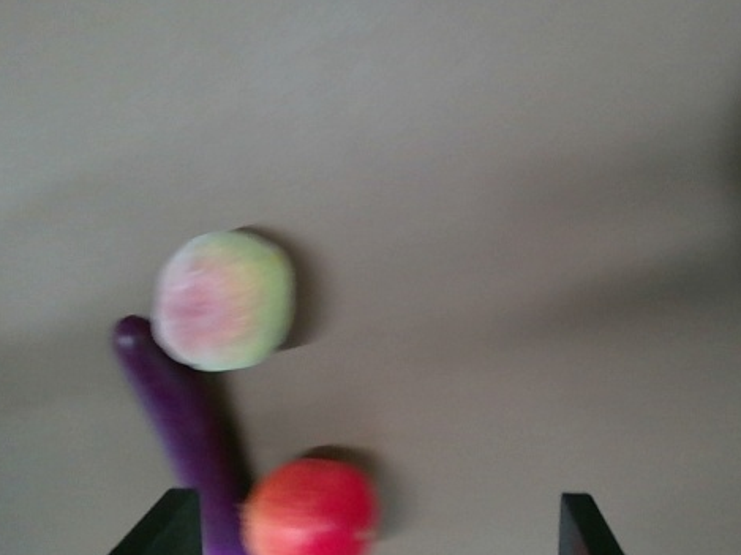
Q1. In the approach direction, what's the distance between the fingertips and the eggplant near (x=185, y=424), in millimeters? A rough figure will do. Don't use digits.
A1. Two hundred seventeen millimetres

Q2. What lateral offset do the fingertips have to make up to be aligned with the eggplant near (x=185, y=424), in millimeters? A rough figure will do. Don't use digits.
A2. One hundred thirty-nine millimetres to the left

